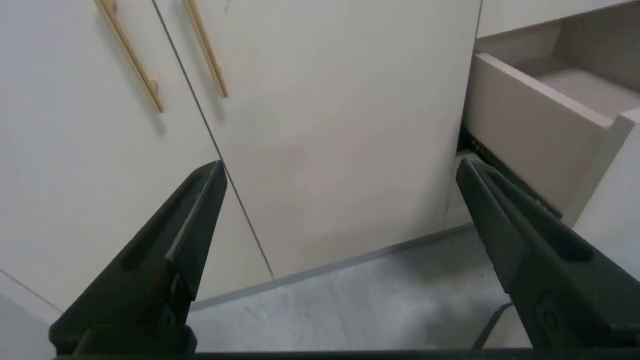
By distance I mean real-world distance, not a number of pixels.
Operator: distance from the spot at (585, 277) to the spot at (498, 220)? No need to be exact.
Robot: 29 millimeters.
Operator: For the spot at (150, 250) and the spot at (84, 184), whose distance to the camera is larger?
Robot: The spot at (84, 184).
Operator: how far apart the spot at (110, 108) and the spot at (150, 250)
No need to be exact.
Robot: 334 millimeters.
